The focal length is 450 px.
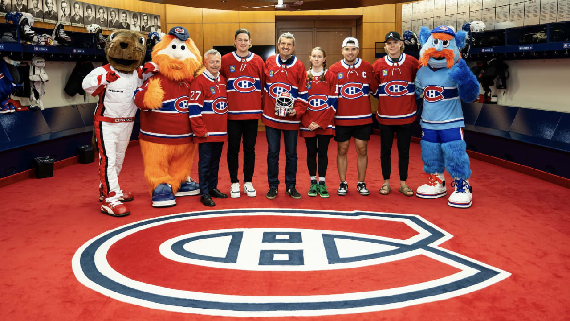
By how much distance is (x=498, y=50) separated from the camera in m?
6.02

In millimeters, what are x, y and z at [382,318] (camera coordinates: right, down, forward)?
(459, 739, 2113)

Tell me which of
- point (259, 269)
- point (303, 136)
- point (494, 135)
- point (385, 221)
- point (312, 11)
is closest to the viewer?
point (259, 269)

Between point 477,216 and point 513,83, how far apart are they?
12.2ft

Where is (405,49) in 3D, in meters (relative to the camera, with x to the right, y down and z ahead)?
(2.18, -2.01, 8.16)

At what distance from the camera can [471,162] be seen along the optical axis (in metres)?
5.87

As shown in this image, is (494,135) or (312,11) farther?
(312,11)

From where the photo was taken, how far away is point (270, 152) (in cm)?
407

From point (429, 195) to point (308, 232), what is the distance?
1479mm

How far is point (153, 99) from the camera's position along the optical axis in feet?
11.8

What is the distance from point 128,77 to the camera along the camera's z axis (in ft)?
12.1

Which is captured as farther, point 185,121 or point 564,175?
point 564,175

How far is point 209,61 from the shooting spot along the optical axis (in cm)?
375

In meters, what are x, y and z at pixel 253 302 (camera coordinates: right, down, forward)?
(-0.16, 0.71, 2.27)

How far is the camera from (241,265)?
8.87 ft

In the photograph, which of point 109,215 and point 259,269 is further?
point 109,215

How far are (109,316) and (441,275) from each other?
178 cm

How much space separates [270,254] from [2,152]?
3.40m

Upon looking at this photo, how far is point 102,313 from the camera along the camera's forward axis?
2.14 meters

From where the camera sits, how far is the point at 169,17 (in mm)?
9258

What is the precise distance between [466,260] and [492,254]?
0.22 meters

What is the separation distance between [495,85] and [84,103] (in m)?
6.37

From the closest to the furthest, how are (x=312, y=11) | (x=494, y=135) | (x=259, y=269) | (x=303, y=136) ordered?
1. (x=259, y=269)
2. (x=303, y=136)
3. (x=494, y=135)
4. (x=312, y=11)
